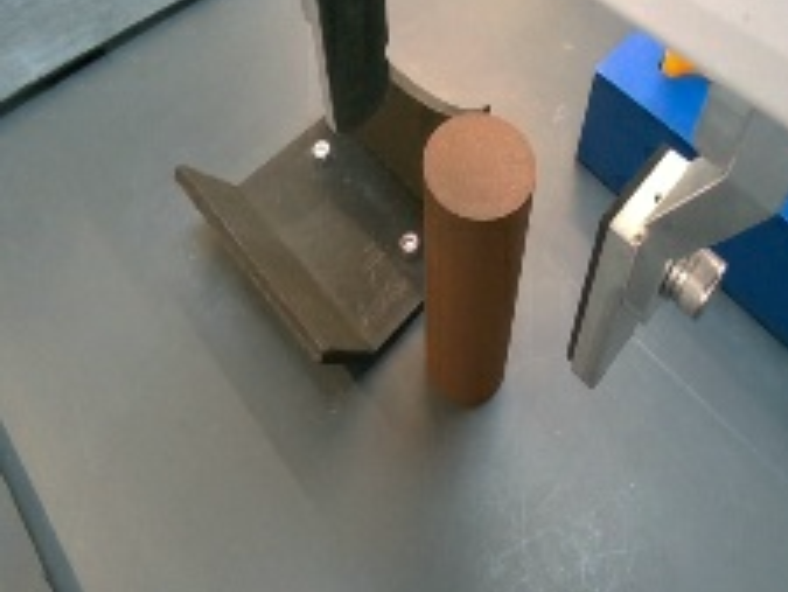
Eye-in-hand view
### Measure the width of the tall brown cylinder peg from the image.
The tall brown cylinder peg: about 33 mm.

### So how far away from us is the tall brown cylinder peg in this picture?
The camera is 190 mm from the tall brown cylinder peg.

